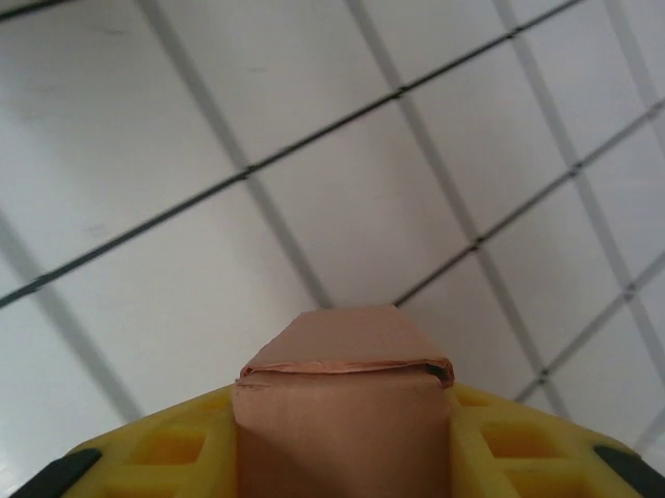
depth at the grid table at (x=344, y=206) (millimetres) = 217
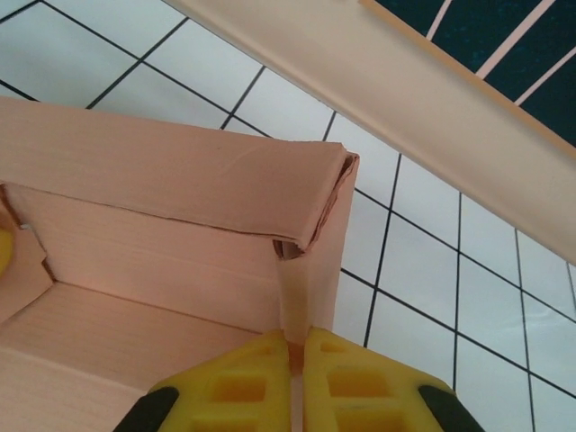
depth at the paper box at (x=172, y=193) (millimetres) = 90
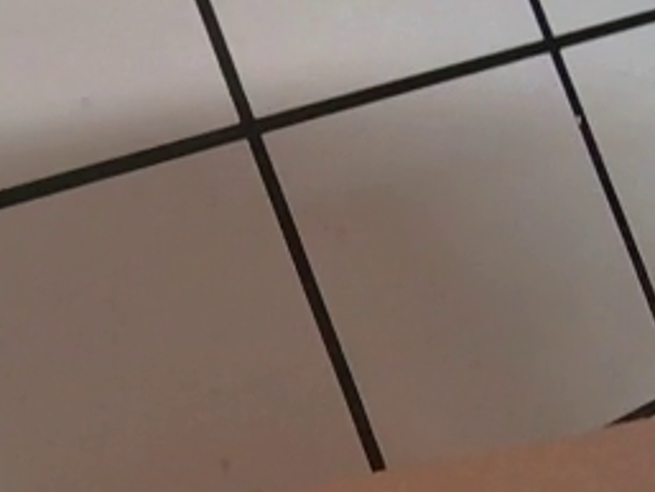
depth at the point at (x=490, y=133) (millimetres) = 271
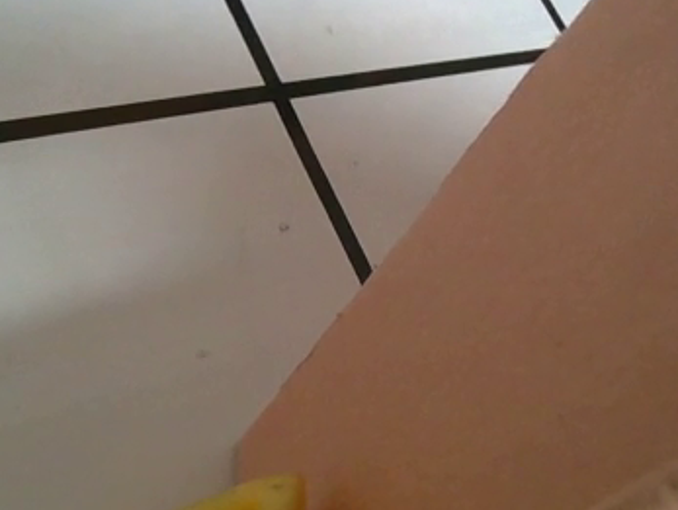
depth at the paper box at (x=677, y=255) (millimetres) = 57
